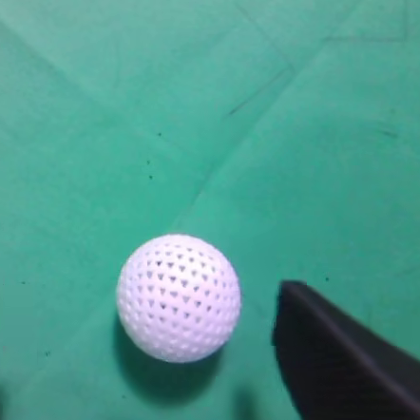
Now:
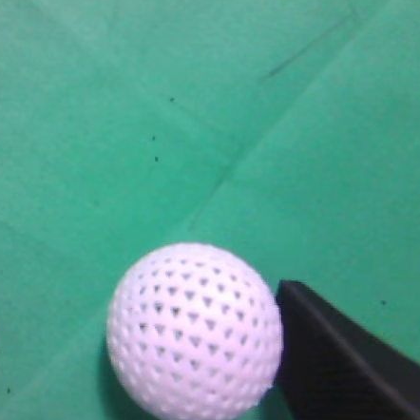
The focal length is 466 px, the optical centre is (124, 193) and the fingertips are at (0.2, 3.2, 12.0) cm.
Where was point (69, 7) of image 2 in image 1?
[85, 74]
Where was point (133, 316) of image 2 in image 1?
[133, 282]
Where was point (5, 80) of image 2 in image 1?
[40, 126]
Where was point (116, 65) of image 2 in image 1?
[119, 112]
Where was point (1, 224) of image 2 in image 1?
[40, 230]
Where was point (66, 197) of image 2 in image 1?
[86, 207]
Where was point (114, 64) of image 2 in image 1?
[117, 111]
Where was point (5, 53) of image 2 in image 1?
[40, 108]
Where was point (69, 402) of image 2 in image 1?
[92, 360]
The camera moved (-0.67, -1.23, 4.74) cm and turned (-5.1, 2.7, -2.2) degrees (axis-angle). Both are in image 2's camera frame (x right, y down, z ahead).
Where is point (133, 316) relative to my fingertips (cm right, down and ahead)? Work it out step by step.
Same point in image 1: (133, 282)
Lens distortion: small
With the camera's turn undone = (133, 282) rotated by (5.1, -2.7, 2.2) degrees = (108, 239)
Shift in y = 239 - 316 = -77 px
Pixels from centre = 239 - 193 = 46 px
Depth = (focal length × move down - pixels from centre × move ahead) / shift = (466 × (-1.23) - 46 × 4.74) / (-77) = (-573.18 - 218.04) / (-77) = -791.22 / (-77) = 10.3 cm
Right of the camera = (x - centre x) × depth / focal length = (133 - 124) × 10.3 / 466 = 0.2 cm
Down from the camera = (y - centre y) × depth / focal length = (316 - 193) × 10.3 / 466 = 2.7 cm
From the fingertips = (right, down, depth) - fingertips = (0.2, 2.7, 10.3) - (0.2, 3.2, 12.0) = (0.0, -0.5, -1.7) cm
Between the fingers? maybe
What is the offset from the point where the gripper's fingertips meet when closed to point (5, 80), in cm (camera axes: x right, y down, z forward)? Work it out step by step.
Same point in image 1: (40, 126)
Lens distortion: small
With the camera's turn undone = (40, 126) rotated by (5.1, -2.7, 2.2) degrees = (19, 78)
Shift in x = 19 - 5 = 14 px
Pixels from centre = 19 - 124 = -105 px
Depth = (focal length × move right - pixels from centre × move ahead) / shift = (466 × (-0.67) - (-105) × 4.74) / 14 = (-312.22 - (-497.7)) / 14 = 185.48 / 14 = 13.2 cm
Right of the camera = (x - centre x) × depth / focal length = (5 - 124) × 13.2 / 466 = -3.4 cm
Down from the camera = (y - centre y) × depth / focal length = (80 - 193) × 13.2 / 466 = -3.2 cm
From the fingertips = (right, down, depth) - fingertips = (-3.4, -3.2, 13.2) - (0.2, 3.2, 12.0) = (-3.6, -6.4, 1.2) cm
Between the fingers? no
